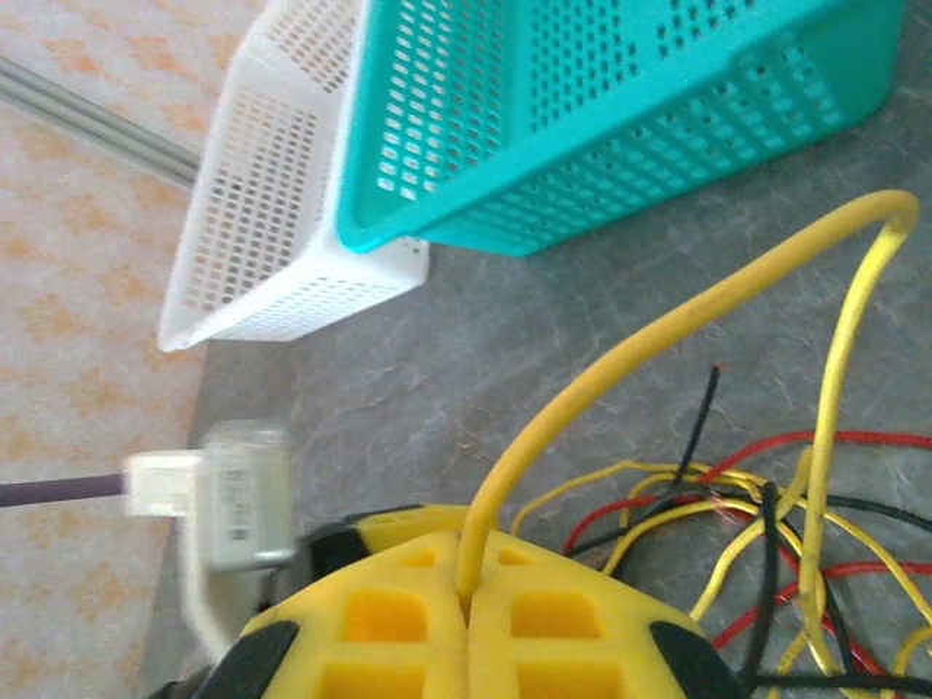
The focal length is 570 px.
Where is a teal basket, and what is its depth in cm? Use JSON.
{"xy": [519, 124], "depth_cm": 37.8}
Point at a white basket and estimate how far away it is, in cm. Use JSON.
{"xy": [273, 108], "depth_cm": 58.2}
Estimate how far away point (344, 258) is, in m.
0.324
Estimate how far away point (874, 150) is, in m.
0.222
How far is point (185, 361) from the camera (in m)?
0.740
